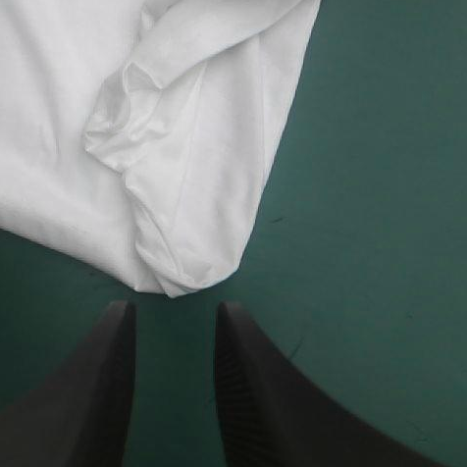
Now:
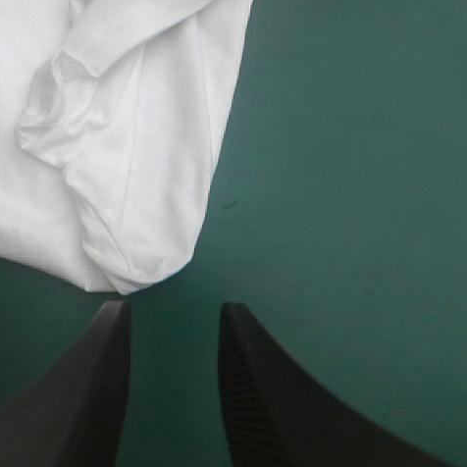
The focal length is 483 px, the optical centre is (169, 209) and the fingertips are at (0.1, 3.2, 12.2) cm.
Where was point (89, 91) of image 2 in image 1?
[153, 102]
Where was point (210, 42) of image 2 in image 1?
[270, 61]
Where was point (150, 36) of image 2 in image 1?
[214, 53]
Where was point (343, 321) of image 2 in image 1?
[380, 342]
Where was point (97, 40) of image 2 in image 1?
[164, 55]
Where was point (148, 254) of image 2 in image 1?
[197, 260]
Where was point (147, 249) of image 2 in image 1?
[196, 256]
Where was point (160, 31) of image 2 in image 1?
[223, 49]
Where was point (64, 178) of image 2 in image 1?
[123, 181]
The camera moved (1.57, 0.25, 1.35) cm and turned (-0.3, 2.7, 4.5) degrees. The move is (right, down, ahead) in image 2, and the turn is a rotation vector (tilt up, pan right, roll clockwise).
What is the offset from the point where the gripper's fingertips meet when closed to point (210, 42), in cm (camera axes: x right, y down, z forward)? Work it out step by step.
In image 1: (270, 61)
Lens distortion: small
Corrected for the turn = (270, 61) rotated by (0.3, -2.7, -4.5) degrees = (235, 53)
Parallax in x = 235 − 210 = 25 px
Pixels from centre = 235 − 169 = 66 px
Depth = (focal length × move right − pixels from centre × move ahead) ÷ parallax = (483 × 1.57 − 66 × 1.35) ÷ 25 = (758.31 − 89.1) ÷ 25 = 669.21 ÷ 25 = 26.8 cm
Right of the camera = (x − centre x) × depth ÷ focal length = (210 − 169) × 26.8 ÷ 483 = 2.3 cm
Down from the camera = (y − centre y) × depth ÷ focal length = (42 − 209) × 26.8 ÷ 483 = -9.3 cm
From the fingertips = (right, down, depth) − fingertips = (2.3, -9.3, 26.8) − (0.1, 3.2, 12.2) = (2.2, -12.5, 14.6) cm
Between the fingers? no
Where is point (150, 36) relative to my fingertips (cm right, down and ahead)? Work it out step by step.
In image 1: (214, 53)
Lens distortion: small
Corrected for the turn = (214, 53) rotated by (0.3, -2.7, -4.5) degrees = (179, 48)
Parallax in x = 179 − 150 = 29 px
Pixels from centre = 179 − 169 = 10 px
Depth = (focal length × move right − pixels from centre × move ahead) ÷ parallax = (483 × 1.57 − 10 × 1.35) ÷ 29 = (758.31 − 13.5) ÷ 29 = 744.81 ÷ 29 = 25.7 cm
Right of the camera = (x − centre x) × depth ÷ focal length = (150 − 169) × 25.7 ÷ 483 = -1.0 cm
Down from the camera = (y − centre y) × depth ÷ focal length = (36 − 209) × 25.7 ÷ 483 = -9.2 cm
From the fingertips = (right, down, depth) − fingertips = (-1.0, -9.2, 25.7) − (0.1, 3.2, 12.2) = (-1.1, -12.4, 13.5) cm
Between the fingers? no
